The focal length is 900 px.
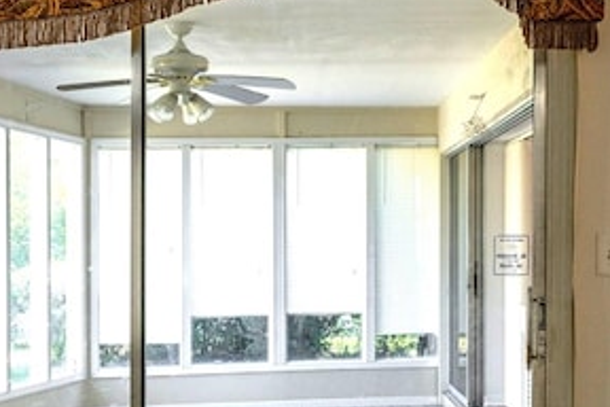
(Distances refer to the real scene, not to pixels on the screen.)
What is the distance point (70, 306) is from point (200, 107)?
0.89 m

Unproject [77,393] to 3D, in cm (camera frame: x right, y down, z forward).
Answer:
(-83, 69, 320)

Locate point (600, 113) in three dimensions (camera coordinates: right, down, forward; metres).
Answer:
(0.90, -0.27, 2.84)

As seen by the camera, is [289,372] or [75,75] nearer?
[75,75]

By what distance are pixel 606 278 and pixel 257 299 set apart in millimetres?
1706

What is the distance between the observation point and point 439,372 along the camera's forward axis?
4.86 meters

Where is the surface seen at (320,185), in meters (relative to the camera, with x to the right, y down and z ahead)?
(0.08, -0.09, 5.02)

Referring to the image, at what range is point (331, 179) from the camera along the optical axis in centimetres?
513

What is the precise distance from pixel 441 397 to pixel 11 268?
7.79 feet

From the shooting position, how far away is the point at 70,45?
10.1 ft

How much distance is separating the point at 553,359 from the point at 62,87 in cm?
191

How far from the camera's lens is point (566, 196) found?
2.80 metres

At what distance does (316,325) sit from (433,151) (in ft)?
5.01

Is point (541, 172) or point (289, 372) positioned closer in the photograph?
point (541, 172)

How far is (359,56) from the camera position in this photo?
426 cm

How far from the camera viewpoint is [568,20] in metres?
2.73

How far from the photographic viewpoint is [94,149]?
3.18m

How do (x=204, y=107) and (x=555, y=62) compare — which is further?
(x=204, y=107)

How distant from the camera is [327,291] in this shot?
4.81 meters

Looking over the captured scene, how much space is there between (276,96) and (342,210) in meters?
1.26

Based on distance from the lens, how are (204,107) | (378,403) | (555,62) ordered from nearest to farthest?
(555,62) → (204,107) → (378,403)

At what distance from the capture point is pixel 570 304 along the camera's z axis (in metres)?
2.78

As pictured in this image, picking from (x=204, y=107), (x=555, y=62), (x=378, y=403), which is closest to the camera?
(x=555, y=62)
